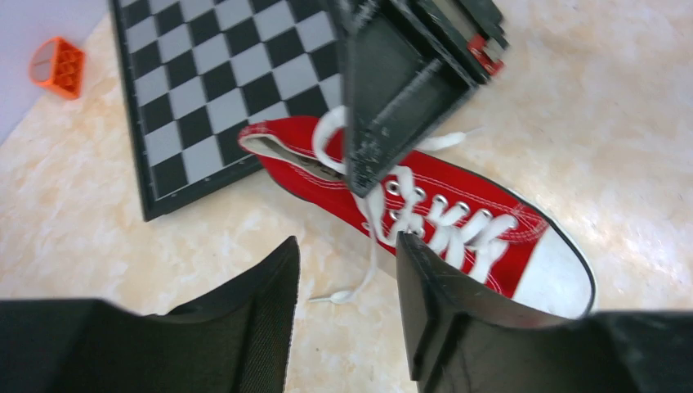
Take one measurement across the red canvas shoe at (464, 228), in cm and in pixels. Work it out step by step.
Real size ≈ 23.7 cm
Endpoints: (254, 124), (595, 293)
Size in the image = √((595 - 254)² + (293 - 124)²) = 381 px
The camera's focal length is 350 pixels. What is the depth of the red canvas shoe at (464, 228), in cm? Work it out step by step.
Distance from the camera = focal length · real size / size in the image = 350 · 23.7 / 381 = 21.8 cm
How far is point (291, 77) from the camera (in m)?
0.318
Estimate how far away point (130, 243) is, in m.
0.341
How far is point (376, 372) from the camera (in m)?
0.258
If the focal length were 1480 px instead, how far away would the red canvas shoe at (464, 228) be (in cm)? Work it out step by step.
Distance from the camera = focal length · real size / size in the image = 1480 · 23.7 / 381 = 92.1 cm
